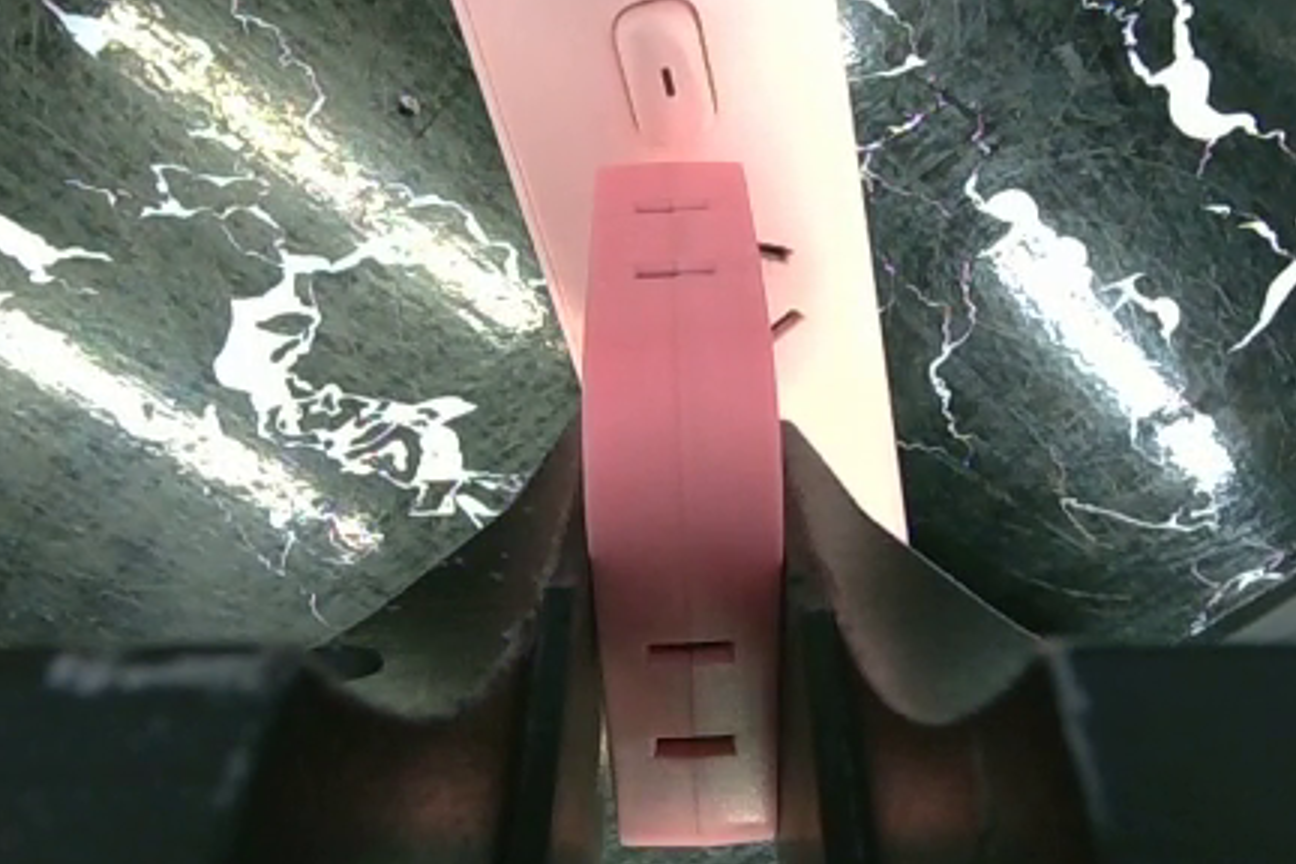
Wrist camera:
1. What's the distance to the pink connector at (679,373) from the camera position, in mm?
106 millimetres
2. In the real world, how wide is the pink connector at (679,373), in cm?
1.7 centimetres
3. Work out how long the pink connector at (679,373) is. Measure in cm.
7.1 centimetres
